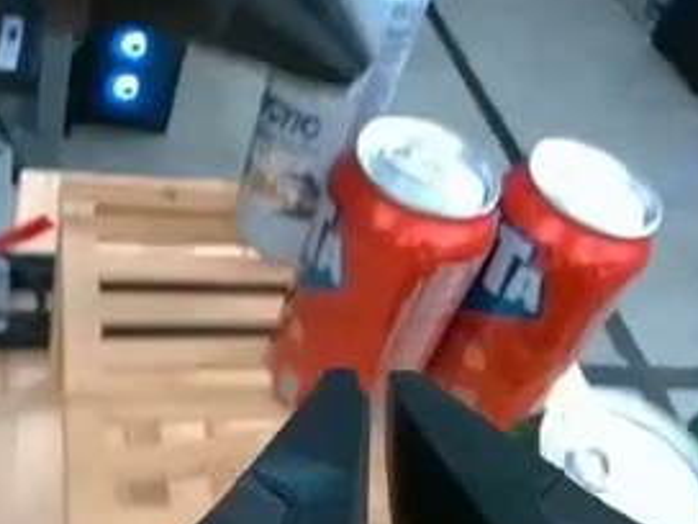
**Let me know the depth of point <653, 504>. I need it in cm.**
21.2 cm.

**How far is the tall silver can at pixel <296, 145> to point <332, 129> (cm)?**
1.9 cm.

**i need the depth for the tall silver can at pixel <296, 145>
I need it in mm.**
373 mm.

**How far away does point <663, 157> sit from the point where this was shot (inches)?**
112.2 in.

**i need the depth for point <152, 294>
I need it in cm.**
38.4 cm.

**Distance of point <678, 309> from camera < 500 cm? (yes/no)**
Yes.

